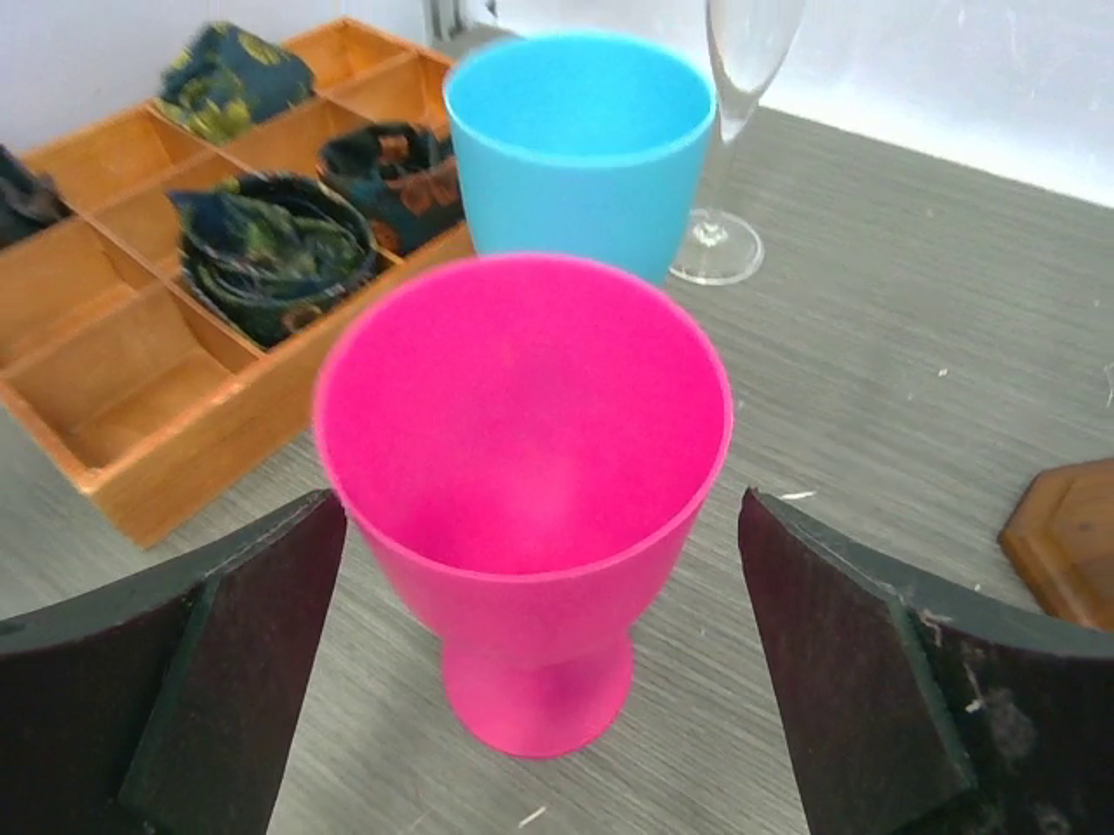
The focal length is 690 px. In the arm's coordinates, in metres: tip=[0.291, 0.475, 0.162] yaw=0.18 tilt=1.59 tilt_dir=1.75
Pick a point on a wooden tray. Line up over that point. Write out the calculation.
Wooden tray: pixel (152, 404)
Going straight down, the gripper lands at: (548, 711)
Offset right in the image ~ -0.201 m
Offset up in the image ~ 0.150 m
Image right, in the arm's axes = (cos(yaw), sin(yaw)) = (cos(0.18), sin(0.18)) = (0.984, 0.179)
Image up, in the arm's axes = (-sin(yaw), cos(yaw)) = (-0.179, 0.984)
Move = offset right * image right + offset up * image up = -0.201 * (0.984, 0.179) + 0.150 * (-0.179, 0.984) = (-0.225, 0.112) m
Goal = tip + move = (0.291, 0.475) + (-0.225, 0.112) = (0.066, 0.587) m
Distance to move = sqrt((-0.225)**2 + 0.112**2) = 0.251 m
Lined up before the move (within 0.02 m)? 0.251 >= 0.02, so no
